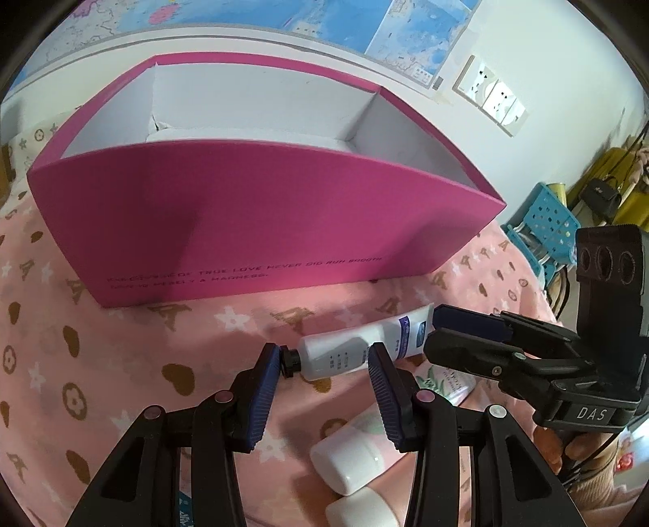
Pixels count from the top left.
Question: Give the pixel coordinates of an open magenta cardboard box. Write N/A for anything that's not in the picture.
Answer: <264, 227>

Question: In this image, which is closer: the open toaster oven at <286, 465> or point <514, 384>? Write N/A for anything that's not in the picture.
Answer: N/A

